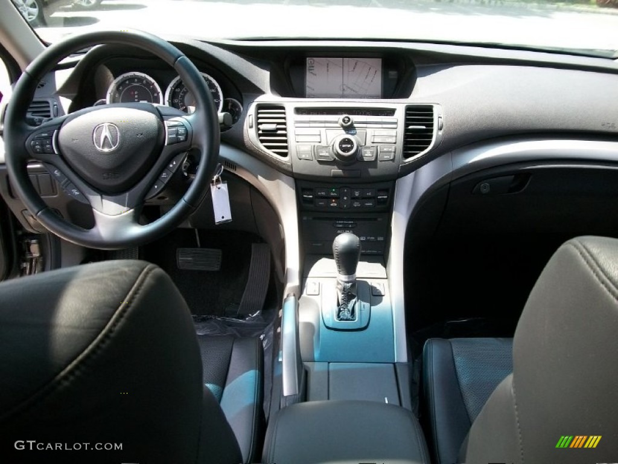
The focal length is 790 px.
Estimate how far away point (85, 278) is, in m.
0.902
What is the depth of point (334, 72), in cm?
180.4
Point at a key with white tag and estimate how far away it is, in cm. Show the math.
Pixel: (220, 198)
Endpoints: (216, 165), (223, 223)
Size in the image = sqrt((223 - 216)^2 + (223 - 165)^2) = 58 px
True size ≈ 12.1 cm
Depth = focal length * true size / size in the image = 790 * 12.1 / 58 = 164.8 cm
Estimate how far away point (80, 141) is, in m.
1.515
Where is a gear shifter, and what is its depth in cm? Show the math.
Pixel: (346, 274)
Endpoints: (346, 232), (346, 319)
Size in the image = 319 - 232 = 87 px
True size ≈ 18.0 cm
Depth = focal length * true size / size in the image = 790 * 18.0 / 87 = 163.4 cm
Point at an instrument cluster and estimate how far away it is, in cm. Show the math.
Pixel: (171, 96)
Endpoints: (110, 86), (241, 104)
Size in the image = sqrt((241 - 110)^2 + (104 - 86)^2) = 132 px
True size ≈ 29.2 cm
Depth = focal length * true size / size in the image = 790 * 29.2 / 132 = 174.8 cm
